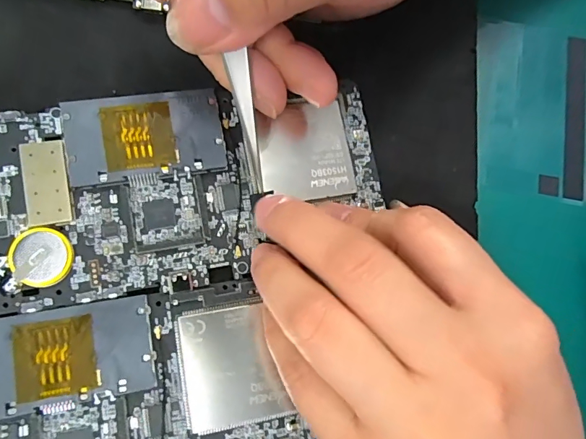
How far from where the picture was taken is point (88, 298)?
145 millimetres

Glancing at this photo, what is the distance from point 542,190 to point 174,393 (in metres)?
0.20

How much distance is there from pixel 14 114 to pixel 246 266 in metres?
0.10

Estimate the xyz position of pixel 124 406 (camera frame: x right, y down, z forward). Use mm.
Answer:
(-58, 64, 144)

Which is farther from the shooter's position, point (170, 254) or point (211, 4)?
point (170, 254)

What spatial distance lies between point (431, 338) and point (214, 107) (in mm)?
111

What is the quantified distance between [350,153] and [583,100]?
0.14 m

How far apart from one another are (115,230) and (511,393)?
13.2 centimetres

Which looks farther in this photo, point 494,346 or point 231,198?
point 231,198

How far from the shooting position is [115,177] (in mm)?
151

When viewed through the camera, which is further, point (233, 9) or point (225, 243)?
point (225, 243)

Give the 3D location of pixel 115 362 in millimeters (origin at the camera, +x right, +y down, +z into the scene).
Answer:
(-60, 49, 142)

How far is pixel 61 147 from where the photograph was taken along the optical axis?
0.15 metres

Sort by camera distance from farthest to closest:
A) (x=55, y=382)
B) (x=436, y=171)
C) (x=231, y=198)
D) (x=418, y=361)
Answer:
(x=436, y=171) > (x=231, y=198) > (x=55, y=382) > (x=418, y=361)

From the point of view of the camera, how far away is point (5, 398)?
132 millimetres

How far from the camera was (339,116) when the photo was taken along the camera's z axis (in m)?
0.18

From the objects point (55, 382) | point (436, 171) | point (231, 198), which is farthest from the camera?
point (436, 171)

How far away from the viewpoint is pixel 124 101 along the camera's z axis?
156 mm

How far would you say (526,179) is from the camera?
22.3cm

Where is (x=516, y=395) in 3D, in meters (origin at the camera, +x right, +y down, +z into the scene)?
(0.056, 0.045, 0.113)

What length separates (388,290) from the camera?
0.389 ft

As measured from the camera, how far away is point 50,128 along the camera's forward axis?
15.1cm
